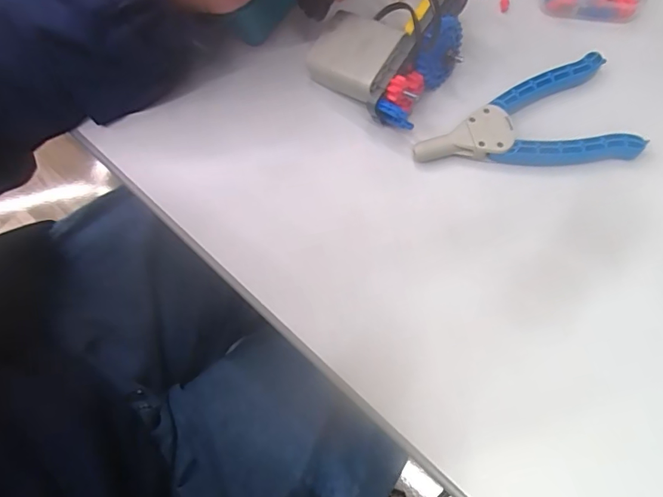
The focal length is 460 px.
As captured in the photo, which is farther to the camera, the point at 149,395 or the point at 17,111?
the point at 149,395

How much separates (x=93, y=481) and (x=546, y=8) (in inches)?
16.70

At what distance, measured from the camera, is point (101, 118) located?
307 millimetres

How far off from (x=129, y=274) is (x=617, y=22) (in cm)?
44.7

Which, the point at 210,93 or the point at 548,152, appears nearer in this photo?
the point at 548,152

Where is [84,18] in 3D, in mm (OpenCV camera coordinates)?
(-125, -118, 245)

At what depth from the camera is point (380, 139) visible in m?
0.28

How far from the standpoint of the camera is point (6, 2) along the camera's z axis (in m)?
0.25

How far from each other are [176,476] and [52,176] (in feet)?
2.98

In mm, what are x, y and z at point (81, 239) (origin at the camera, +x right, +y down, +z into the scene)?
(-243, -9, 473)

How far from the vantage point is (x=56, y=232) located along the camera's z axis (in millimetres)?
482

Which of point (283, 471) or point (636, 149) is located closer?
point (636, 149)

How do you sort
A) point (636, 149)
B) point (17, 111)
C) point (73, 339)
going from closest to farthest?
1. point (636, 149)
2. point (17, 111)
3. point (73, 339)

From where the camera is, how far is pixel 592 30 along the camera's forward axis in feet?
0.96

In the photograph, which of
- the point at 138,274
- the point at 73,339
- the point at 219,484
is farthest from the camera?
the point at 138,274

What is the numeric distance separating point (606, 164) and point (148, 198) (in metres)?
0.28

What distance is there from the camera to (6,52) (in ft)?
0.87

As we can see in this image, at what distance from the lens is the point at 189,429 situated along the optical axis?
1.298 ft

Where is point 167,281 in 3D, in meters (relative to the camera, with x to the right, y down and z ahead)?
(-0.155, 0.031, 0.452)

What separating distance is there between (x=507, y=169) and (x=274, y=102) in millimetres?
156

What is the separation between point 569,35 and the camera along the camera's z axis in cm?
29.3

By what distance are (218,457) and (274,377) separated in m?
0.08

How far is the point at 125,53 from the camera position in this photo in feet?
0.87
